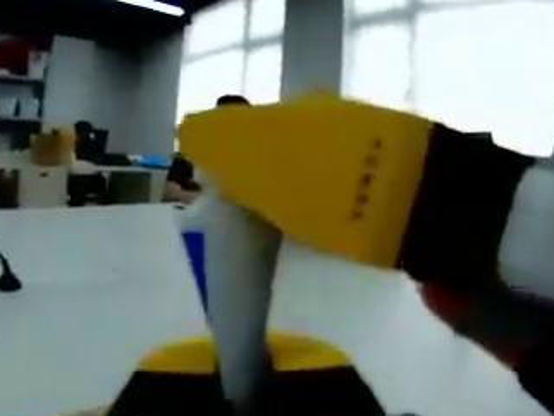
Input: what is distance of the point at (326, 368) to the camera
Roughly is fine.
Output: 8 centimetres.
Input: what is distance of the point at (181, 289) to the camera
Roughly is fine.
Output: 50 centimetres.
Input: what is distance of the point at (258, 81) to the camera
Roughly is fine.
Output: 325 centimetres.
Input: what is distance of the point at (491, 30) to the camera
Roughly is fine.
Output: 183 centimetres.
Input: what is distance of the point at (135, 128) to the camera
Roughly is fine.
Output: 496 centimetres.
